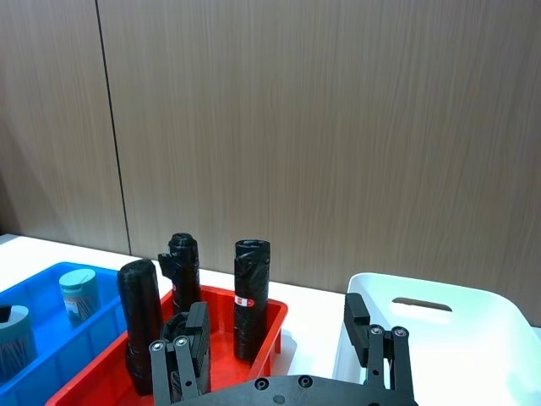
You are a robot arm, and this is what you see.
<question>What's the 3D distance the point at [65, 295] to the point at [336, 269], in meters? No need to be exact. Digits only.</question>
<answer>0.44</answer>
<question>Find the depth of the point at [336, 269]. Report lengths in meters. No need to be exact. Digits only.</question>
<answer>0.61</answer>
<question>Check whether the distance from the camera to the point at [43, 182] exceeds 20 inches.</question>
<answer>Yes</answer>
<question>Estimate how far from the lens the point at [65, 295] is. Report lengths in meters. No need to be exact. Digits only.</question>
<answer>0.48</answer>
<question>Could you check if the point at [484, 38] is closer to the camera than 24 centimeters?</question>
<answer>No</answer>
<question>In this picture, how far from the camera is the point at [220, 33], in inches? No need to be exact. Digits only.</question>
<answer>21</answer>
